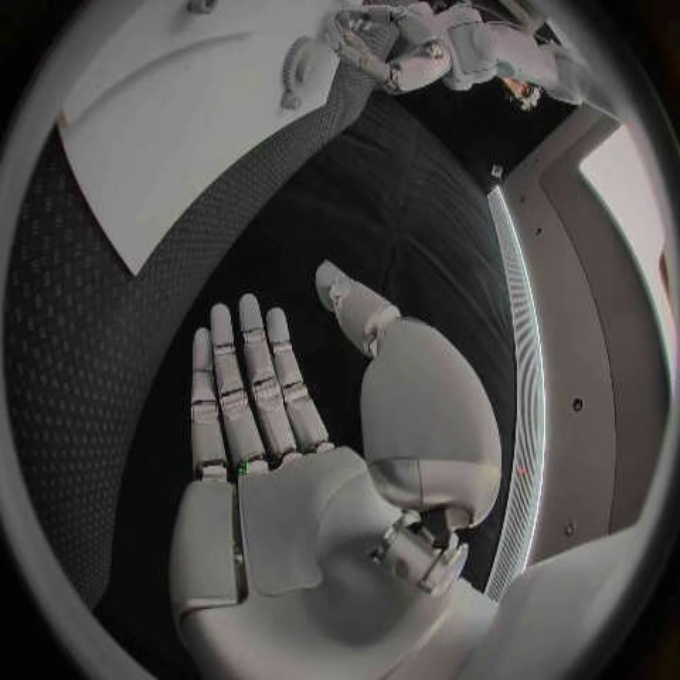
depth check: the spot at (x=272, y=179) beyond the spot at (x=257, y=183)?
yes

which one closer to camera, the spot at (x=166, y=306) or the spot at (x=223, y=208)?
the spot at (x=166, y=306)

Depth-wise, how much farther is the spot at (x=230, y=245) than the spot at (x=180, y=237)?
11.4 cm

Report the depth value at the spot at (x=286, y=140).
22.8 cm

The spot at (x=272, y=179) to the spot at (x=223, y=208), how far?
11.8 cm

